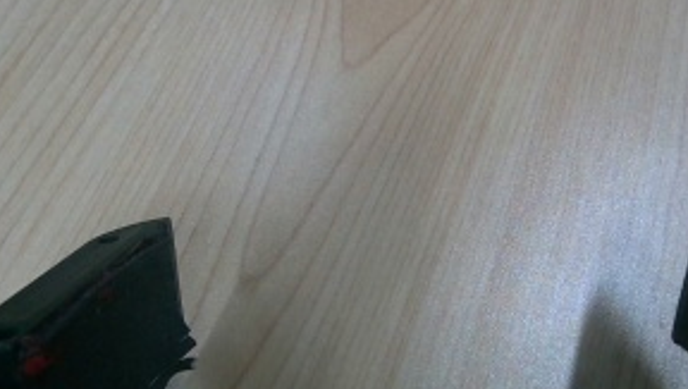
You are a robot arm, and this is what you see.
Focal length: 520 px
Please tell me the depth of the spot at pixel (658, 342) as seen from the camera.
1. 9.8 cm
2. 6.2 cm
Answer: 1.
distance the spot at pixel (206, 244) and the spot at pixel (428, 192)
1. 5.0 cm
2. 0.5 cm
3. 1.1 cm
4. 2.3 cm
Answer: 1.
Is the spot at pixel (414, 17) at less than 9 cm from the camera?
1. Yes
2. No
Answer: 2.
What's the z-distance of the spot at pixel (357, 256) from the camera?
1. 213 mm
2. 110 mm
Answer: 2.
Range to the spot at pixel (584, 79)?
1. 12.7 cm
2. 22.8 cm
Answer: 1.
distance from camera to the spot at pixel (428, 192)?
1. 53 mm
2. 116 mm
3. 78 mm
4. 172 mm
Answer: 2.
